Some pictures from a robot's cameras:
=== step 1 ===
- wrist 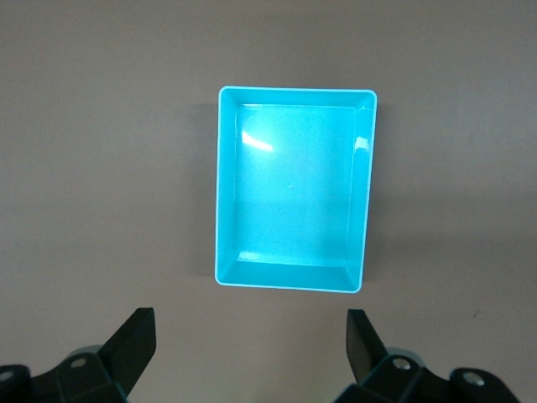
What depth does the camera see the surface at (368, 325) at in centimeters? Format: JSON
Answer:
{"answer_cm": 13.1}
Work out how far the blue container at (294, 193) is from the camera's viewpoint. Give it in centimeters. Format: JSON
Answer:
{"answer_cm": 61.4}
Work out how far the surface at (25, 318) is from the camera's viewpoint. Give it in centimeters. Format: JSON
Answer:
{"answer_cm": 68.3}
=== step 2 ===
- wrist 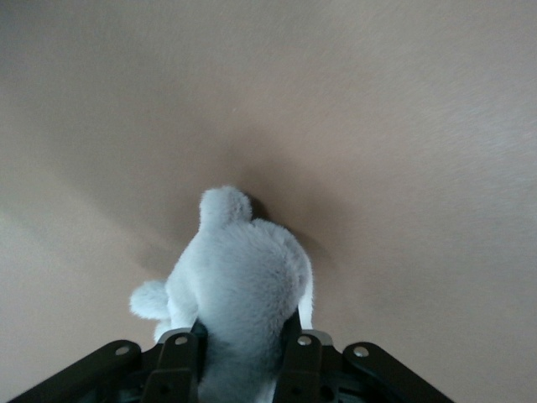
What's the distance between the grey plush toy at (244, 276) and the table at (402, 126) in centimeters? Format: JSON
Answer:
{"answer_cm": 9.1}
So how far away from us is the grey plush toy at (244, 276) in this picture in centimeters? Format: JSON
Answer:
{"answer_cm": 13.1}
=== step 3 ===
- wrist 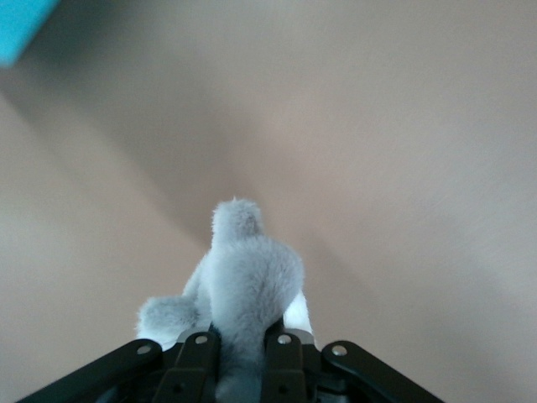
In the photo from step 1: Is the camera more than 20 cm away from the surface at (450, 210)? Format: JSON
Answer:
{"answer": true}
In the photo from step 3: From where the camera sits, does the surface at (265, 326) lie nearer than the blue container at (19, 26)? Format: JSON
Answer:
{"answer": true}
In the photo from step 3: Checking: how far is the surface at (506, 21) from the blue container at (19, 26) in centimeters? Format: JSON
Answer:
{"answer_cm": 34.8}
